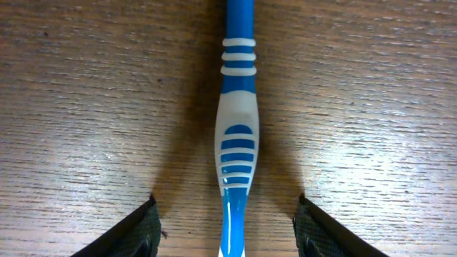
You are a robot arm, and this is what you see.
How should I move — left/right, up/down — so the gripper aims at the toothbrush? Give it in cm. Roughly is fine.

right 0, then up 5

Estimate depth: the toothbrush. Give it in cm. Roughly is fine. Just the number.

6

